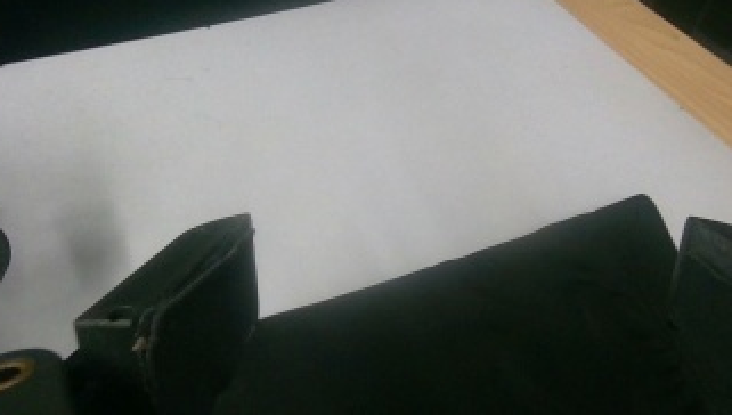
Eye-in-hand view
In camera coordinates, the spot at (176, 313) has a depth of 7 centimetres.
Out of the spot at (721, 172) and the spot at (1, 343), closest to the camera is the spot at (1, 343).
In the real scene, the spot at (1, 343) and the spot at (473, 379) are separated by 19 centimetres, point to point.
